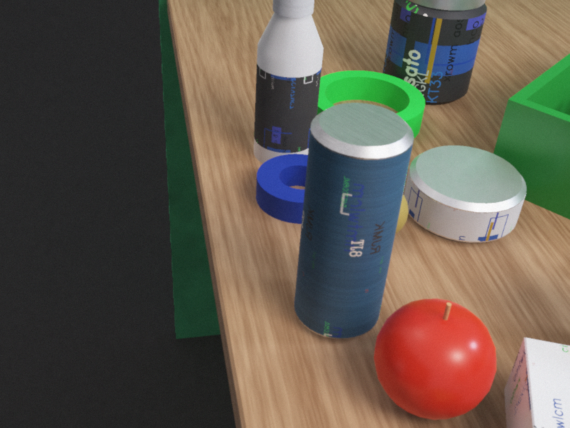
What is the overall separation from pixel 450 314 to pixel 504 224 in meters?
0.159

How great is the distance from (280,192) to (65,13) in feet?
7.190

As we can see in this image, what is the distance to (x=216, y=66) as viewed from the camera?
70.6cm

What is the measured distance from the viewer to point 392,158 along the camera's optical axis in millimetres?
338

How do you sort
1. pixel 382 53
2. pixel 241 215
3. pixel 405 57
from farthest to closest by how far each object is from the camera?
pixel 382 53
pixel 405 57
pixel 241 215

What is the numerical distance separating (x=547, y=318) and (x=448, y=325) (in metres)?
0.126

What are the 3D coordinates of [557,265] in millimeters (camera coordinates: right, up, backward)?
(190, -36, -483)

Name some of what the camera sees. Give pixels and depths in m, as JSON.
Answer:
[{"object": "bottle", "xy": [287, 80], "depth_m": 0.515}]

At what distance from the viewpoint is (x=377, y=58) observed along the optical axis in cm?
74.5

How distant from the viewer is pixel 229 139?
593 millimetres

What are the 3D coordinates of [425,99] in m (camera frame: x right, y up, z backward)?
(0.133, 0.108, -0.656)

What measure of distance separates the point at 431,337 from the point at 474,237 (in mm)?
164

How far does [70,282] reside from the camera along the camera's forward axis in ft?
4.418

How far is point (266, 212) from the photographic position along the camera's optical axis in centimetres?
51.0

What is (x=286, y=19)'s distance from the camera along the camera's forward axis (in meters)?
0.499

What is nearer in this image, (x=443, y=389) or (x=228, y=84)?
(x=443, y=389)

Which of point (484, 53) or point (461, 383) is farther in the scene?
point (484, 53)

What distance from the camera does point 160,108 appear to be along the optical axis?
1926 mm
